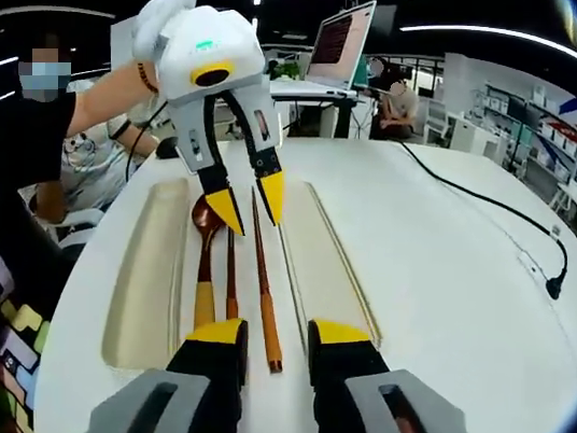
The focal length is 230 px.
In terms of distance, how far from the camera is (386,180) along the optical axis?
1.155ft

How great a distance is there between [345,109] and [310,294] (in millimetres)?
588

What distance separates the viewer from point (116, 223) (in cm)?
22.7

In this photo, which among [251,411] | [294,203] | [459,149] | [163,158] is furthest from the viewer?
[459,149]

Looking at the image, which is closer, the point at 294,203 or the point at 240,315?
the point at 240,315

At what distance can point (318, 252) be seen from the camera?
212mm

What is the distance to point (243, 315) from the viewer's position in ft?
0.506

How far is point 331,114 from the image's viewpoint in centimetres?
204.5

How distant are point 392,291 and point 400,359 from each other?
6.3 cm

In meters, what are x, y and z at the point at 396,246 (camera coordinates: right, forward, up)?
(0.116, 0.222, -0.031)

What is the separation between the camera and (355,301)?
16.8 cm

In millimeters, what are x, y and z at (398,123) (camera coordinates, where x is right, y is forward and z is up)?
(1098, 1922, 920)

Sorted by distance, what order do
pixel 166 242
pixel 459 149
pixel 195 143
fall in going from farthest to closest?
pixel 459 149, pixel 166 242, pixel 195 143

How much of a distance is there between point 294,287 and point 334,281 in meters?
0.035

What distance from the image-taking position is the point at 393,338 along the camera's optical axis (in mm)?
138

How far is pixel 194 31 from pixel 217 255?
0.599 feet

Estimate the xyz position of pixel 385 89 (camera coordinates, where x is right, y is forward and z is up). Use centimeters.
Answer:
(91.9, 174.0, 117.8)

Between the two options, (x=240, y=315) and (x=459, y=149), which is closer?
(x=240, y=315)

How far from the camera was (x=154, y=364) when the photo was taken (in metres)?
0.109

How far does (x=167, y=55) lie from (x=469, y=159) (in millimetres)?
839

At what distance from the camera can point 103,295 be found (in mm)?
145

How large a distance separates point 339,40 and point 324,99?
0.218 meters
